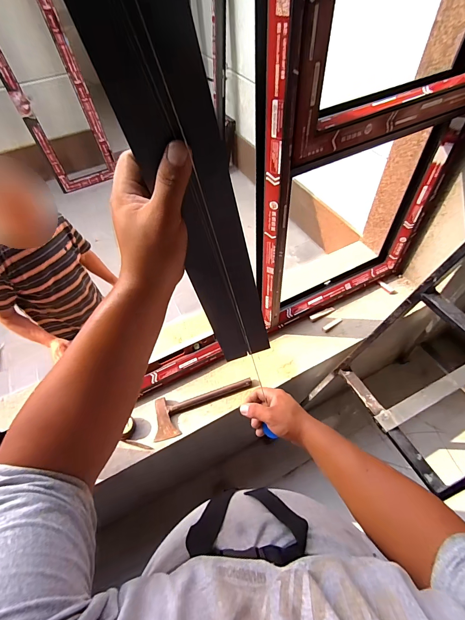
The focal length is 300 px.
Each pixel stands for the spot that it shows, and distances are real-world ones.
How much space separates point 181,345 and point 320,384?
56.8cm

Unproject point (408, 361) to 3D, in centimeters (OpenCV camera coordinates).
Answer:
(100.7, 29.5, 173.4)

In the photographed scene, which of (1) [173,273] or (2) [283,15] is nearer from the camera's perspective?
(1) [173,273]

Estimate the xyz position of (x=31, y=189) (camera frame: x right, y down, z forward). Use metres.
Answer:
(-0.816, -0.488, 1.234)

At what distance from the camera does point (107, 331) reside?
29.6 centimetres

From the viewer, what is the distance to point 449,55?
872 millimetres

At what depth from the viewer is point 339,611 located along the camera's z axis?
25.0 cm

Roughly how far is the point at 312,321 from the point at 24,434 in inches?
43.06

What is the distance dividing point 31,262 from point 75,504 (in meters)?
1.25

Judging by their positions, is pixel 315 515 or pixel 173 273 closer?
pixel 173 273

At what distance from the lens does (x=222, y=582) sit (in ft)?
0.87

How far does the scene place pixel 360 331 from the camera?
122.9 centimetres

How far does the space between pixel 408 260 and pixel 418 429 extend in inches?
37.75

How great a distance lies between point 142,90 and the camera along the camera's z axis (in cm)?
22.9

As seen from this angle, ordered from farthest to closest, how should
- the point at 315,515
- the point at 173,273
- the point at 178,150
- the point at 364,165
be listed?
the point at 364,165, the point at 315,515, the point at 173,273, the point at 178,150

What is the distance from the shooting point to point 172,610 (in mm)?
232

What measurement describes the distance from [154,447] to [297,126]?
0.99 meters

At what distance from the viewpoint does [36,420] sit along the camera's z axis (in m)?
0.29

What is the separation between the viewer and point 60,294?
1.43 meters

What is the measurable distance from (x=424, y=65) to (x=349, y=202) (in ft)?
5.25

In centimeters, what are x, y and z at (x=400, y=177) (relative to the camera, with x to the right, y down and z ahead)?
(64.8, -51.3, 117.3)

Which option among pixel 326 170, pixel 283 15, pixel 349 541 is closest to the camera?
pixel 349 541

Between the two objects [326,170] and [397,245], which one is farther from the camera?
[326,170]
